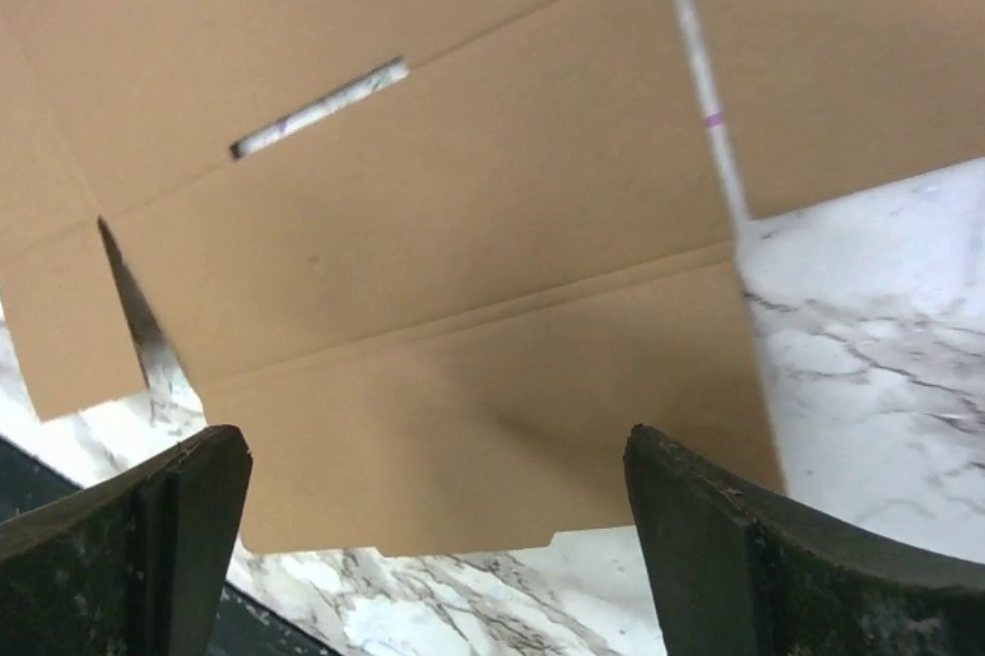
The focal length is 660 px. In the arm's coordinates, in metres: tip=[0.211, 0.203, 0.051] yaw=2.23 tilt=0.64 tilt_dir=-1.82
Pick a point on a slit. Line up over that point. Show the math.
Slit: pixel (393, 70)
Going straight down, the gripper lands at: (496, 376)
Gap right in the image ≈ -0.027 m
Gap up in the image ≈ 0.078 m
Image right, in the arm's axes = (cos(yaw), sin(yaw)) = (cos(2.23), sin(2.23)) = (-0.612, 0.790)
Image up, in the arm's axes = (-sin(yaw), cos(yaw)) = (-0.790, -0.612)
Move = gap right * image right + gap up * image up = -0.027 * (-0.612, 0.790) + 0.078 * (-0.790, -0.612) = (-0.045, -0.069) m
Goal = tip + move = (0.211, 0.203) + (-0.045, -0.069) = (0.166, 0.134) m
Length of the move = sqrt((-0.045)^2 + (-0.069)^2) = 0.082 m
Lined up before the move (within 0.02 m)? 0.082 >= 0.02, so no
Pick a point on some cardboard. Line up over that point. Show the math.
Cardboard: pixel (884, 85)
Going straight down, the gripper lands at: (496, 376)
Gap right in the image ≈ 0.078 m
Gap up in the image ≈ 0.073 m
Image right, in the arm's axes = (cos(yaw), sin(yaw)) = (cos(2.23), sin(2.23)) = (-0.612, 0.790)
Image up, in the arm's axes = (-sin(yaw), cos(yaw)) = (-0.790, -0.612)
Move = gap right * image right + gap up * image up = 0.078 * (-0.612, 0.790) + 0.073 * (-0.790, -0.612) = (-0.105, 0.017) m
Goal = tip + move = (0.211, 0.203) + (-0.105, 0.017) = (0.106, 0.220) m
Length of the move = sqrt((-0.105)^2 + 0.017^2) = 0.106 m
Lined up before the move (within 0.02 m)? 0.106 >= 0.02, so no
